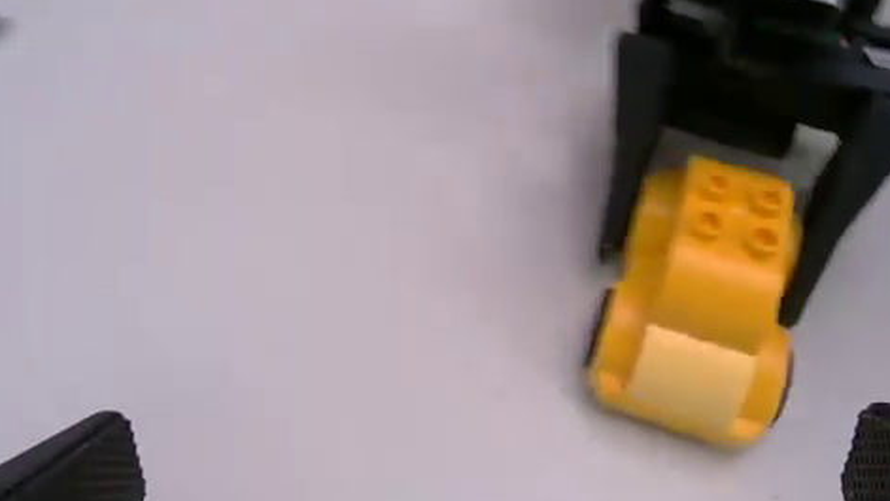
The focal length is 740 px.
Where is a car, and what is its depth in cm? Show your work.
Location: (717, 254)
Opposite edges: (671, 432), (746, 166)
Apparent span = sqrt((746 - 671)**2 + (432 - 166)**2) = 276 px
Real span ~ 8.9 cm
Distance = focal length * real span / apparent span = 740 * 8.9 / 276 = 23.9 cm
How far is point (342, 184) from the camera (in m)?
0.299
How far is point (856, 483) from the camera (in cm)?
9.3
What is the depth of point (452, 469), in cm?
22.7
